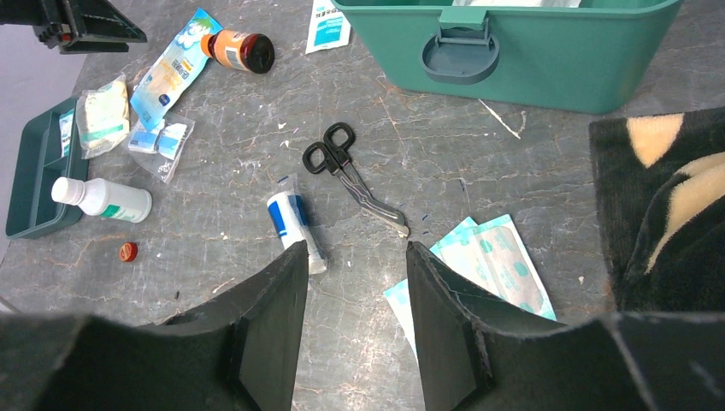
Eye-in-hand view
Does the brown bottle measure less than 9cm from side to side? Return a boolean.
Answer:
True
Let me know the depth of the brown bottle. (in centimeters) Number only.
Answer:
41.9
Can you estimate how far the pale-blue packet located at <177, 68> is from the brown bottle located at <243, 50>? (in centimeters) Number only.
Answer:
15.3
